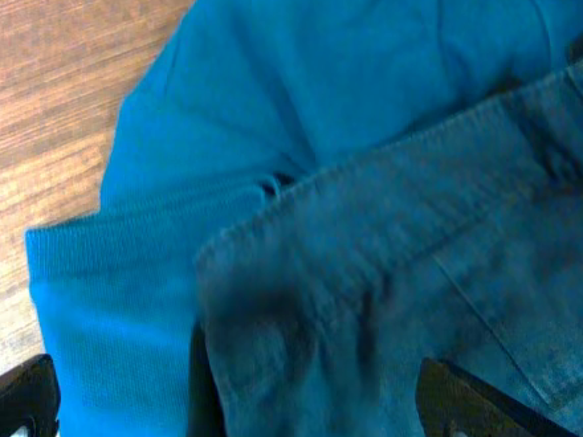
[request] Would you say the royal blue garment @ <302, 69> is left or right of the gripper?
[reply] right
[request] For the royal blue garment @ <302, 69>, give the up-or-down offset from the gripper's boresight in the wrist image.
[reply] up by 5.5 cm
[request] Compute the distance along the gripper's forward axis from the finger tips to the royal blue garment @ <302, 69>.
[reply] 9.9 cm
